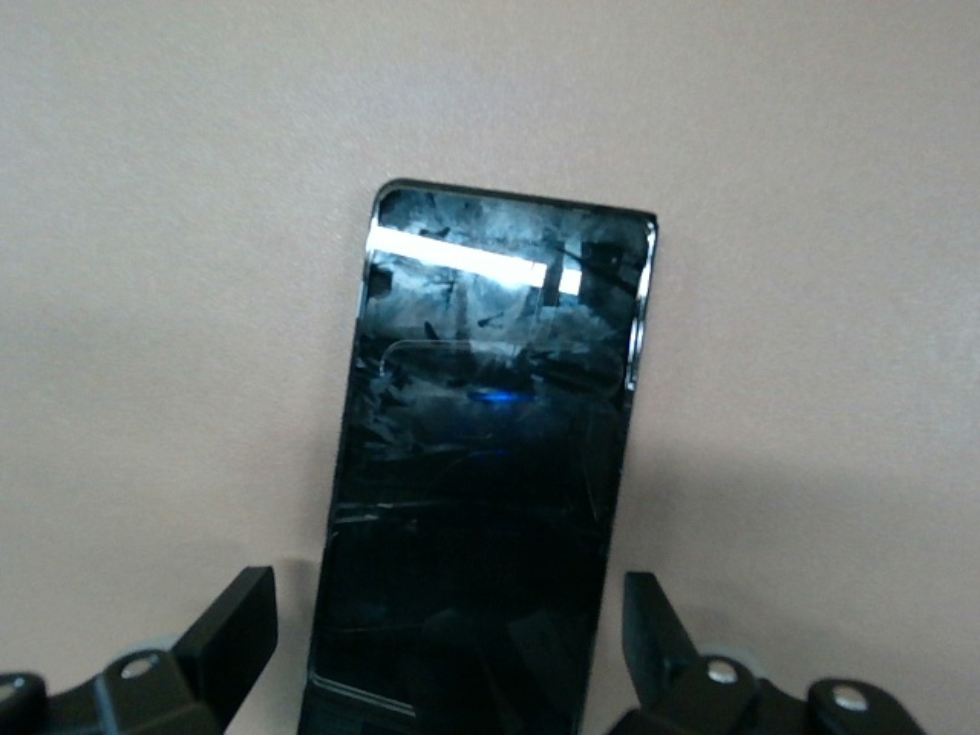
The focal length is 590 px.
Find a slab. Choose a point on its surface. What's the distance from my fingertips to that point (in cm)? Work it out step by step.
Where the fingertips would meet: pixel (454, 585), depth ≈ 16.4 cm
Slab: pixel (490, 460), depth ≈ 14.5 cm
Forward = object depth − fingertip depth = 14.5 − 16.4 = -1.9 cm
Right of the fingertips ≈ 1.0 cm
Down from the fingertips ≈ -3.8 cm
Straight-line distance = √(forward² + right² + down²) = √((-1.9)² + 1.0² + (-3.8)²) = 4.4 cm
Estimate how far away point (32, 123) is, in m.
0.157
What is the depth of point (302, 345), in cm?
15.8
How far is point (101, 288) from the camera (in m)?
0.158
